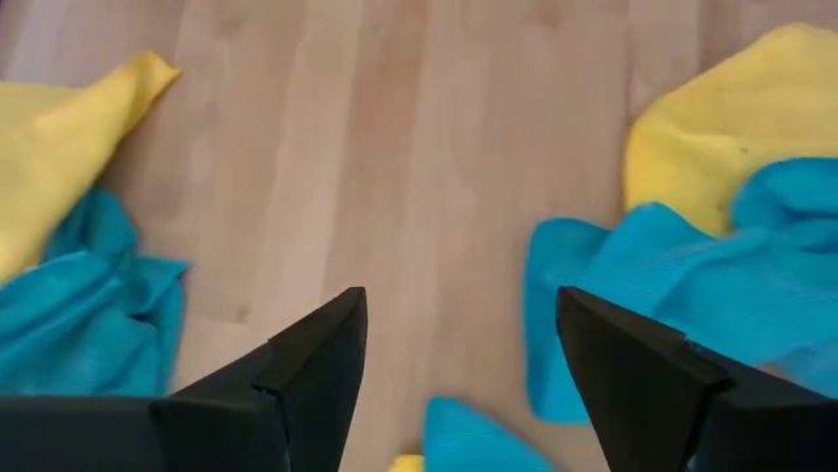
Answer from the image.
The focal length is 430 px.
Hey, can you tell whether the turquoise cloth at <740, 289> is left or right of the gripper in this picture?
Right

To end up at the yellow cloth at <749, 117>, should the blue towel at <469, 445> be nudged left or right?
Right

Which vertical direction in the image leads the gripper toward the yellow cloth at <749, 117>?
Up

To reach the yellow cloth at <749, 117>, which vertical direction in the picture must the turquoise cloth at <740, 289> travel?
Up

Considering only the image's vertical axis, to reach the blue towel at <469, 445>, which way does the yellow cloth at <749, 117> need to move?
Down

